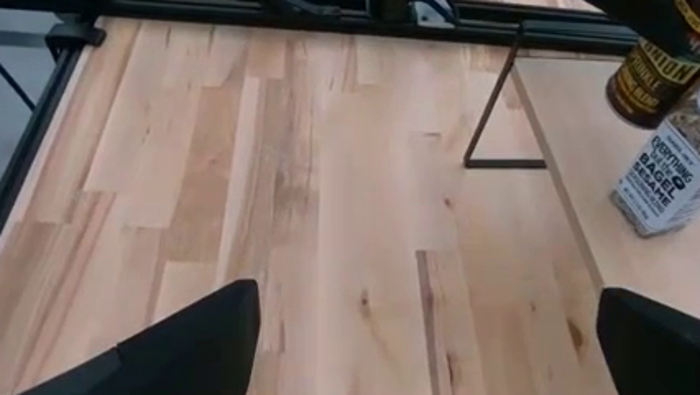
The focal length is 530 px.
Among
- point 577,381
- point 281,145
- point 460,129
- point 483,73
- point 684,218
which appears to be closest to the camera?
point 684,218

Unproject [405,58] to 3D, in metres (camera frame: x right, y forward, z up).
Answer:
(0.070, 0.678, 0.175)

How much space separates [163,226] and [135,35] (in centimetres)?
28.8

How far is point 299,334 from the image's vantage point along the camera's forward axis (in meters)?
0.436

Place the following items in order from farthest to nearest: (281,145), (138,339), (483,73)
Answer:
(483,73) > (281,145) > (138,339)

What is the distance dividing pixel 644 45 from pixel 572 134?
9.9 cm

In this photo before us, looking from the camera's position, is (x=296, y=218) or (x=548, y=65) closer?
(x=548, y=65)

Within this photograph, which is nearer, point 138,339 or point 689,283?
point 138,339

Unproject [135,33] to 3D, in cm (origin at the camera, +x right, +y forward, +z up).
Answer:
(-25.5, 65.9, 19.5)

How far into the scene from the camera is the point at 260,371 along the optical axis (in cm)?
41.5

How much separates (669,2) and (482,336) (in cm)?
28.6

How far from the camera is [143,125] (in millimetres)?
567

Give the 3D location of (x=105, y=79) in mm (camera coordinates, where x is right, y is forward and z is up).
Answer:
(-267, 606, 129)

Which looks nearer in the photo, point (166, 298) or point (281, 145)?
point (166, 298)

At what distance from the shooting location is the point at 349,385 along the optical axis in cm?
41.2

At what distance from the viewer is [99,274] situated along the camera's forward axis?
457mm

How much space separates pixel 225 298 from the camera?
0.096m

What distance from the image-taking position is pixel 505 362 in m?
0.433

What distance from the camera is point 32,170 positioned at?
519mm

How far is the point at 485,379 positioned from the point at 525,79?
0.248m

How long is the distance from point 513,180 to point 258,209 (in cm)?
26.9

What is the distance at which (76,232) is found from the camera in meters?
0.480

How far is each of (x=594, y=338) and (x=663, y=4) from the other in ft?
0.955
